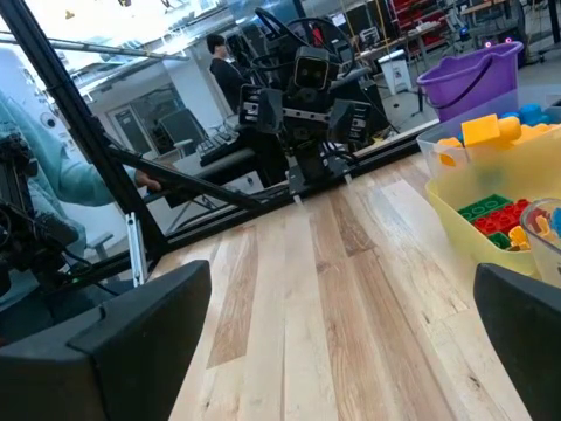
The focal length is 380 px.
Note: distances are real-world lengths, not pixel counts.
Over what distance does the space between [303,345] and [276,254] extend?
226 millimetres

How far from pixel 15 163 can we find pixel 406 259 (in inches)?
26.77

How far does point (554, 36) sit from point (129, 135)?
5.16 m

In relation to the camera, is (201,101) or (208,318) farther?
(201,101)

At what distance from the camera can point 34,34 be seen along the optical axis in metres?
0.67

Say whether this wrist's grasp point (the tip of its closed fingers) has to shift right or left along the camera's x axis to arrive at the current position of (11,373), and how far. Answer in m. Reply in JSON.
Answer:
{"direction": "left", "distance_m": 0.051}

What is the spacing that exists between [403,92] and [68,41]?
3972mm

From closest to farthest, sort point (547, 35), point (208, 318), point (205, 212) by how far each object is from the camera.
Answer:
point (208, 318) < point (205, 212) < point (547, 35)

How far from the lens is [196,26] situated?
4.45 m

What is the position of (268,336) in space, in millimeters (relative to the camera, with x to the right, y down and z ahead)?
(-12, 134, 406)

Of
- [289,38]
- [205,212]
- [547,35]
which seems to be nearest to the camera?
[289,38]

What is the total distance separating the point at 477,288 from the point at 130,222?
74.9cm

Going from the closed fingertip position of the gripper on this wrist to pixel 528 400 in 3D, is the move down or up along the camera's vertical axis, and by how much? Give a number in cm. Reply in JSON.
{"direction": "down", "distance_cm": 2.4}

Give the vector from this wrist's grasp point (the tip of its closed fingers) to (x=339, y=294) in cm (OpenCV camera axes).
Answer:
(4.7, 7.4, 31.3)

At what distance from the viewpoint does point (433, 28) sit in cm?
448.9

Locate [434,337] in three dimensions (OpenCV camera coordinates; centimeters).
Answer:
(12.8, 10.6, 30.5)

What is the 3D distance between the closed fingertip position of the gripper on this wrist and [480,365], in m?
0.22

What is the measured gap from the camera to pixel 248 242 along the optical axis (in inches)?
26.67

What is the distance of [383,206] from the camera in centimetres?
57.2

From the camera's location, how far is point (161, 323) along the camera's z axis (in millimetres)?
81

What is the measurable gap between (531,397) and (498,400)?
0.20 metres

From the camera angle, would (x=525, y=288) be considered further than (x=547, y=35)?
No

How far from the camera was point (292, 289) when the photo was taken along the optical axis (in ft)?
1.54

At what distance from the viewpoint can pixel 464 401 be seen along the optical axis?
245mm

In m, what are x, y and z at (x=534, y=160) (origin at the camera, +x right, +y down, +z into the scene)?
(0.299, -0.058, 0.422)

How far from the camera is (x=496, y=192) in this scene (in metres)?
0.42
